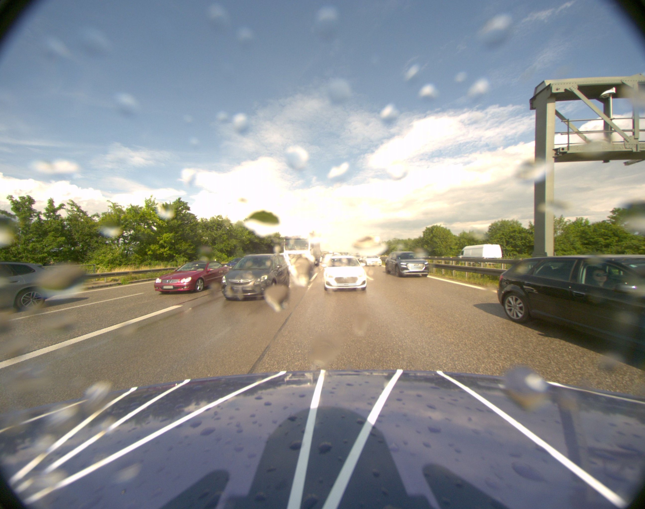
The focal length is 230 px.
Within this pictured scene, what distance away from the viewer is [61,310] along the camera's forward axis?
7712mm

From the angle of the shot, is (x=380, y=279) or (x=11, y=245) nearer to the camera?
(x=380, y=279)

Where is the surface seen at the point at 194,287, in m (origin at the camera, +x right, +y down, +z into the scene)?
(-5.62, 1.33, 9.86)

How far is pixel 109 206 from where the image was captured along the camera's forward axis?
75.1 feet

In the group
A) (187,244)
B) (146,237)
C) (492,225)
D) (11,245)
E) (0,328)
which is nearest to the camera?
(0,328)

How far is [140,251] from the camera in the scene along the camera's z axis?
23.1 meters

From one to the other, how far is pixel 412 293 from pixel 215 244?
3858cm

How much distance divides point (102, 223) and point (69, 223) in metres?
2.72

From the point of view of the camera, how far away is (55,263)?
17.5 metres

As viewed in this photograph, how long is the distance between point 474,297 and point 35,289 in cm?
1478

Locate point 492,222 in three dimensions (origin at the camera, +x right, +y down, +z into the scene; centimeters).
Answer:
(3808, -780, 5123)

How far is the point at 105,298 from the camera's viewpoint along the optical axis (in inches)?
389

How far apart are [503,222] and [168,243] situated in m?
61.2

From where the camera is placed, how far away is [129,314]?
22.5 feet

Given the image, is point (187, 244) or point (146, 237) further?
point (187, 244)

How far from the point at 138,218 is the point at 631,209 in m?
67.1

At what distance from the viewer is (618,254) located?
26290 mm

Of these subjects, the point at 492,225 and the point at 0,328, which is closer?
the point at 0,328

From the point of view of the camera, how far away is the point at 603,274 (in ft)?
11.3

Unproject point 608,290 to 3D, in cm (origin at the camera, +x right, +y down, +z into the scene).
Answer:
(497, 58, 396)

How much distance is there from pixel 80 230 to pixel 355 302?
80.4 feet

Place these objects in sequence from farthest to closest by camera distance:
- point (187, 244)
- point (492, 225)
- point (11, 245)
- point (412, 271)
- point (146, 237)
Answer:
1. point (492, 225)
2. point (187, 244)
3. point (146, 237)
4. point (11, 245)
5. point (412, 271)

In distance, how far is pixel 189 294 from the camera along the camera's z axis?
1039 centimetres
